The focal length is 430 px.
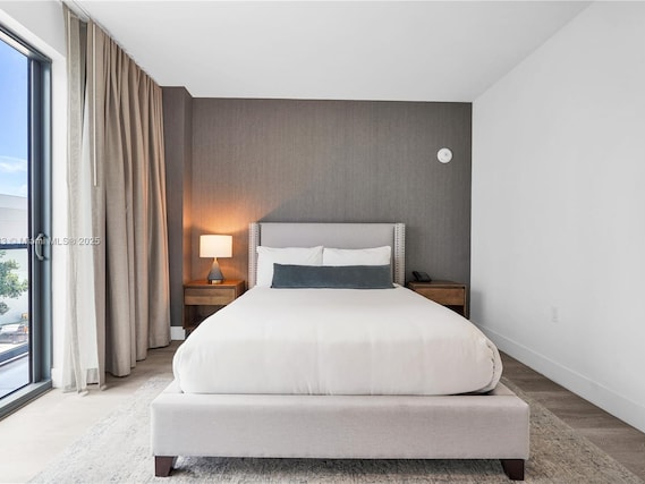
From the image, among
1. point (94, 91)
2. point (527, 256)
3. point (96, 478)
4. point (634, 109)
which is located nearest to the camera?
point (96, 478)

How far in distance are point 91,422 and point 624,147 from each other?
3.45 metres

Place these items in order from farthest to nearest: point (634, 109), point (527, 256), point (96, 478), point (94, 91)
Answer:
point (527, 256), point (94, 91), point (634, 109), point (96, 478)

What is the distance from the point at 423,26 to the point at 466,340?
221cm

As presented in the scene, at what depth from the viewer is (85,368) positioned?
9.41 feet

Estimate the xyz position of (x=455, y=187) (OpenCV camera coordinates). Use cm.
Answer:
(143, -59, 466)

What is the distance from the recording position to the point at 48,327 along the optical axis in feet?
9.63

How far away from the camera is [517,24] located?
2997mm

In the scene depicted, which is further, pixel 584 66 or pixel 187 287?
pixel 187 287

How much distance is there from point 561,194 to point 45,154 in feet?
11.9

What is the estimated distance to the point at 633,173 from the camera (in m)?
2.46

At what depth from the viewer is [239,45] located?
3313 millimetres

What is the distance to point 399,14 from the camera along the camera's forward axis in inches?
112

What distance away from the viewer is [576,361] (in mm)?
2933

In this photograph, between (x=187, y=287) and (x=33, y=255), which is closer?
(x=33, y=255)

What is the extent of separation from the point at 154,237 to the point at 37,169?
125cm

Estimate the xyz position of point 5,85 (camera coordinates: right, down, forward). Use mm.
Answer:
(-2000, -985, 2675)

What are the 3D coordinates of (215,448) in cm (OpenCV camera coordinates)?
(-47, 90, 186)

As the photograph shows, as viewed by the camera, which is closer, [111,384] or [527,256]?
[111,384]

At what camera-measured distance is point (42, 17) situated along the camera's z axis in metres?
2.64

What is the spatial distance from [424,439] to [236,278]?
3.06 metres

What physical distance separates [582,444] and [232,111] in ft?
13.3

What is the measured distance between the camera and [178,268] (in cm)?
423
